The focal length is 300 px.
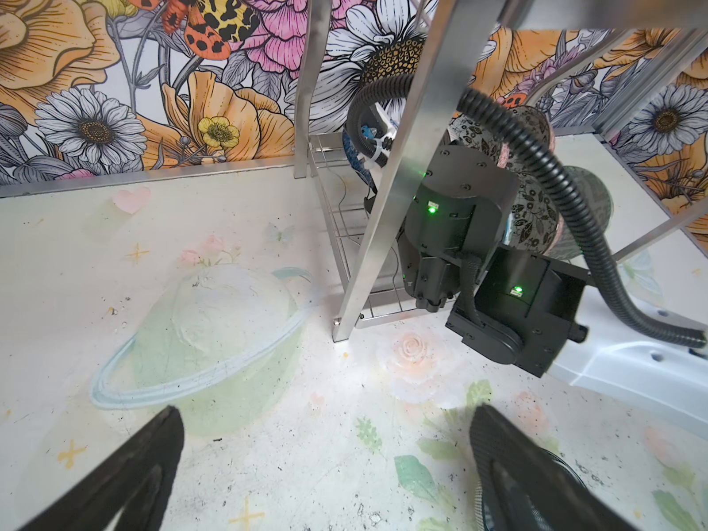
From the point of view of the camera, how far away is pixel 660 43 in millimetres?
600

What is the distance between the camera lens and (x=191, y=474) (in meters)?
0.293

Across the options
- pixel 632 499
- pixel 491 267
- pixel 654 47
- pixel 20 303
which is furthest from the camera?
pixel 654 47

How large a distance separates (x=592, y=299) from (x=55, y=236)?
1.938 ft

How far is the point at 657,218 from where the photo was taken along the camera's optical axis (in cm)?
59.5

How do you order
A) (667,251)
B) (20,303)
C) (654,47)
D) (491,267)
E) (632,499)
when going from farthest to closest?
(654,47) > (667,251) > (632,499) > (20,303) > (491,267)

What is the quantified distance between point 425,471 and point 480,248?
9.94 inches

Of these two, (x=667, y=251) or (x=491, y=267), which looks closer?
(x=491, y=267)

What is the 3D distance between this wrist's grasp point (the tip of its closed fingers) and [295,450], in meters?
0.269

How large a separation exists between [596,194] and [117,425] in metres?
0.601

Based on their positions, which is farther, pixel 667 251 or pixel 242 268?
pixel 667 251

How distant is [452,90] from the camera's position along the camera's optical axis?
12.2 centimetres

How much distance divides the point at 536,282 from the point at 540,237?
0.241 m

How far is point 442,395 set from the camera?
1.232ft

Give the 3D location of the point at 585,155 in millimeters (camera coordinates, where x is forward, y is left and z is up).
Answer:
(654, -475, 215)

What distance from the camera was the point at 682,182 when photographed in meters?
0.651

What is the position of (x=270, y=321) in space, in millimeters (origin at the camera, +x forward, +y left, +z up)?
(377, 109, -67)

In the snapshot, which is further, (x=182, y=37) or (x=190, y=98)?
(x=190, y=98)

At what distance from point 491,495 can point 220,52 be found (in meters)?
0.474

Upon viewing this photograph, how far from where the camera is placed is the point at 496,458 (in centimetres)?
9.1

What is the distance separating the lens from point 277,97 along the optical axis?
1.446ft

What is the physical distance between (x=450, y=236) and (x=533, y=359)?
0.099m

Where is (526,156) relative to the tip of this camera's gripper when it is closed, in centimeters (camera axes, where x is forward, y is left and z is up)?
(3.9, -8.3, 9.2)

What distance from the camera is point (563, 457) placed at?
36.9 cm

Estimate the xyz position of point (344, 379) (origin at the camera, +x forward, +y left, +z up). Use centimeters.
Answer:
(36.3, 1.4, -12.7)

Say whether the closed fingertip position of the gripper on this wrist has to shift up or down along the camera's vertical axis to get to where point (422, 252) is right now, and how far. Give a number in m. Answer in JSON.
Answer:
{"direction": "up", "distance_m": 0.058}

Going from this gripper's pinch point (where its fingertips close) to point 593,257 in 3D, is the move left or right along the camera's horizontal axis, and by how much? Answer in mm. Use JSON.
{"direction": "right", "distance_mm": 126}
